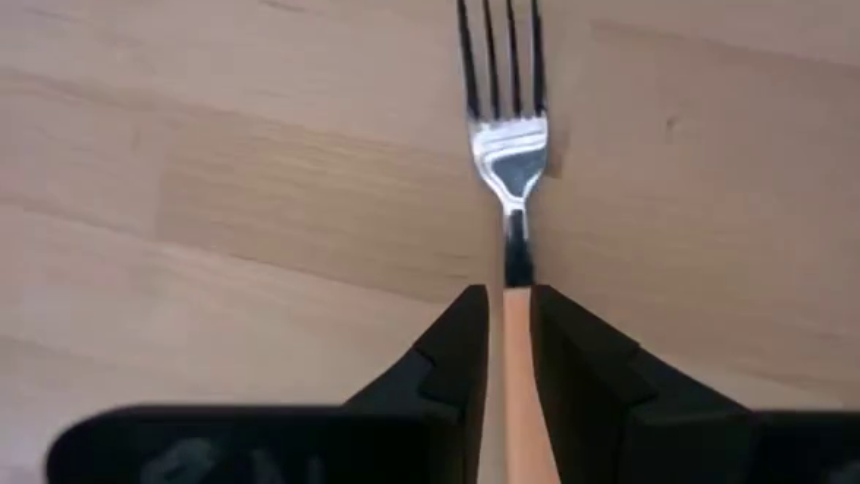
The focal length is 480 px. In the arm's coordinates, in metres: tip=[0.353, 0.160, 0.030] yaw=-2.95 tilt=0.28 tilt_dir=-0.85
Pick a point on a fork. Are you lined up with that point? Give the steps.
Fork: pixel (509, 148)
Spot straight below the gripper: (518, 272)
Error right in the image ~ -0.003 m
Error up in the image ~ 0.036 m
Image right, in the arm's axes = (cos(yaw), sin(yaw)) = (cos(-2.95), sin(-2.95)) = (-0.982, -0.190)
Image up, in the arm's axes = (-sin(yaw), cos(yaw)) = (0.190, -0.982)
Move = error right * image right + error up * image up = -0.003 * (-0.982, -0.190) + 0.036 * (0.190, -0.982) = (0.010, -0.035) m
New position = tip + move = (0.353, 0.160) + (0.010, -0.035) = (0.363, 0.125) m
Distance to move = sqrt(0.010**2 + (-0.035)**2) = 0.036 m
Lined up (within 0.02 m)? 0.036 >= 0.02, so no
